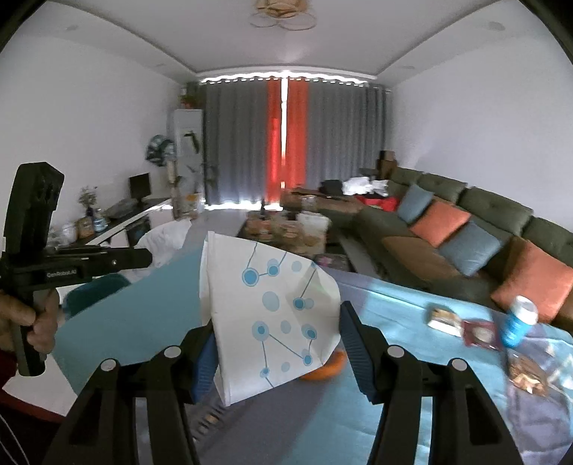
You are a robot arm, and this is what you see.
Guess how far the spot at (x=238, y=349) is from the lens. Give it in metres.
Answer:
approximately 0.093 metres
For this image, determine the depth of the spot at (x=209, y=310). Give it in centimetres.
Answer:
approximately 9.8 centimetres
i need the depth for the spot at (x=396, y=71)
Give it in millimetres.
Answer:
approximately 2463 millimetres
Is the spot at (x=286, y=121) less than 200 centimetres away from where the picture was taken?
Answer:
no
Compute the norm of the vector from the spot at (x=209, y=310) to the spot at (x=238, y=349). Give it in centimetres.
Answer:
approximately 2.3 centimetres
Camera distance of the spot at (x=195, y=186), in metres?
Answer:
approximately 3.440 metres
